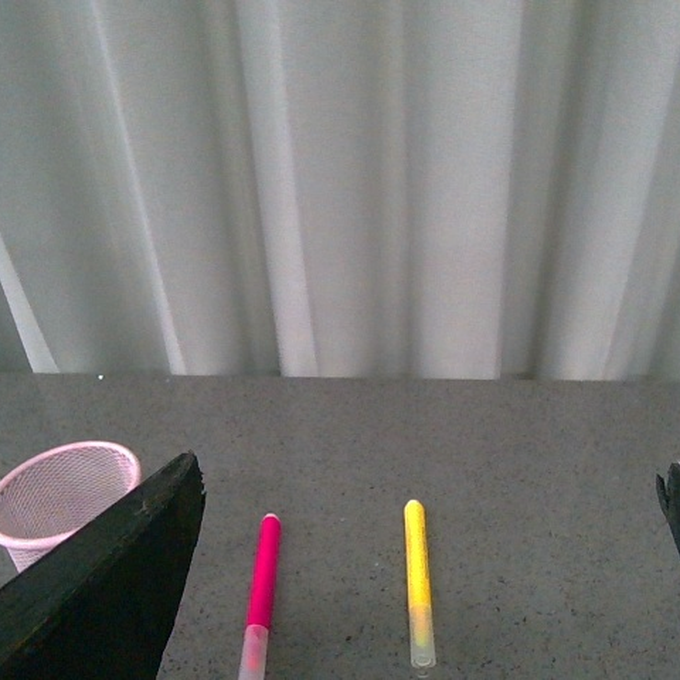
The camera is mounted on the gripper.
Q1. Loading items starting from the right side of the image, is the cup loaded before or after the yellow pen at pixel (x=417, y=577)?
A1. after

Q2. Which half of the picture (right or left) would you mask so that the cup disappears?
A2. left

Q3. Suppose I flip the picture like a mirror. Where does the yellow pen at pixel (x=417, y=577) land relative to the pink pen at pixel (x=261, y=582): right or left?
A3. left

